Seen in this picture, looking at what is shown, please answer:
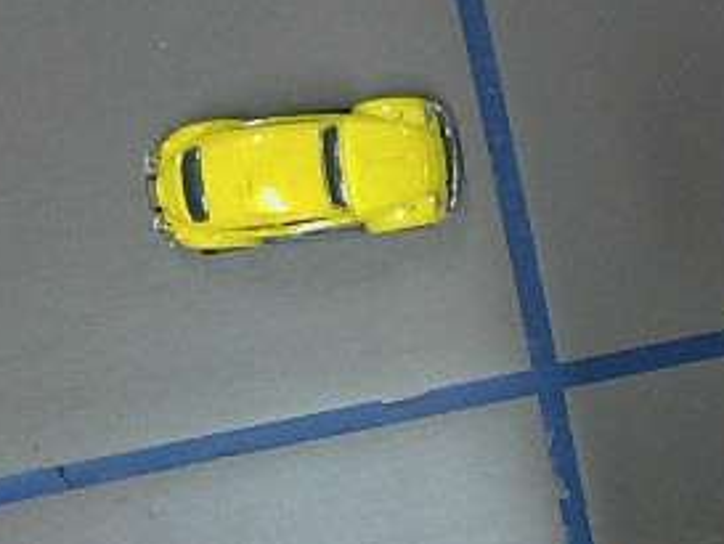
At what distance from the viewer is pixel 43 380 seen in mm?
488

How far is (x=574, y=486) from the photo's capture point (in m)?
0.462

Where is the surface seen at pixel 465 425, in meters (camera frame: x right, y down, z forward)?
(0.039, 0.059, 0.467)

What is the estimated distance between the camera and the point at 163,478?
48.4 centimetres

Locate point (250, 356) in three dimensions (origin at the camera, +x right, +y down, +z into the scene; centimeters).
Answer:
(-4.2, 3.3, 47.7)

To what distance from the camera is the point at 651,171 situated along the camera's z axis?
0.452 metres

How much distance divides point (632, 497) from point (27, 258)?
248mm

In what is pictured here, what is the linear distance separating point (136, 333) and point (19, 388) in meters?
0.050

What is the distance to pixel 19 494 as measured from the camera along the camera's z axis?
492 mm

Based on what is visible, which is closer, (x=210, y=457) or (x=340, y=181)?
(x=340, y=181)

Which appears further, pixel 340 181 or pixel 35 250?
pixel 35 250

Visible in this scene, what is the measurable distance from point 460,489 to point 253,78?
174mm

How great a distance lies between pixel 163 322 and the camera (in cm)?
48.1

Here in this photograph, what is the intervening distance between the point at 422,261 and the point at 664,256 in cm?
9.1

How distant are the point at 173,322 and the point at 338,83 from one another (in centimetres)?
11.0

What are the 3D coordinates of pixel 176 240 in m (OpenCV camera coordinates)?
(-0.067, -0.011, 0.465)

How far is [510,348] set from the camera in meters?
0.463

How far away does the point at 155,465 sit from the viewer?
48.4 centimetres

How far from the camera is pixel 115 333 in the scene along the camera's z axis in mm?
484

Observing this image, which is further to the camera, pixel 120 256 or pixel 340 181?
pixel 120 256

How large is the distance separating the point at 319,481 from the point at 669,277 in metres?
0.155
